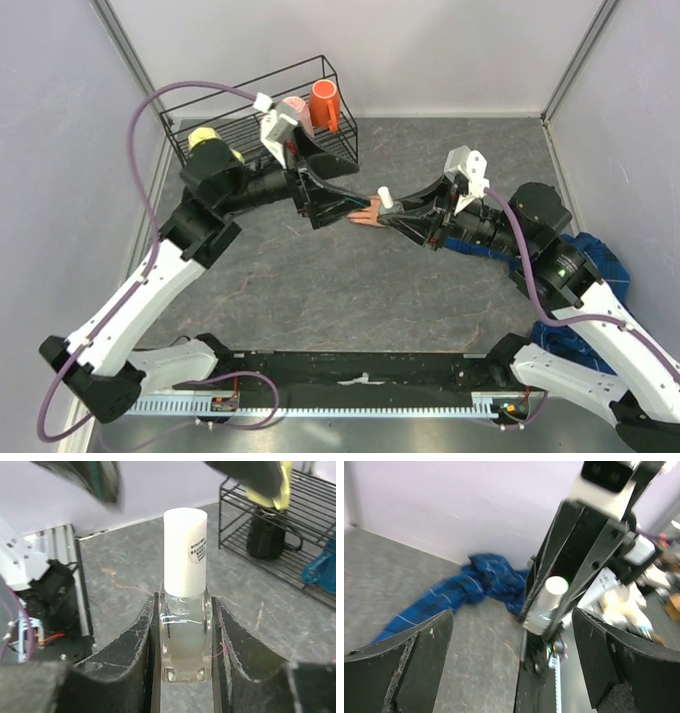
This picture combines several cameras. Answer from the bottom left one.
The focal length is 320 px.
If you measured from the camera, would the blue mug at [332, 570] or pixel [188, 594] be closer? Pixel [188, 594].
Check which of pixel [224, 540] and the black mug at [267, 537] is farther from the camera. Pixel [224, 540].
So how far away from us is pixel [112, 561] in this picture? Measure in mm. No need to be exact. 750 millimeters.
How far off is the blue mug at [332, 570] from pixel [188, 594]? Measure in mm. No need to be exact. 543 millimeters.
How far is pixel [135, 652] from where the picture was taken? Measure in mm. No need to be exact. 88 millimeters.
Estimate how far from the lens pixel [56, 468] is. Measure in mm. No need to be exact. 159 millimeters.
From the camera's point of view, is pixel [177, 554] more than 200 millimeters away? No.
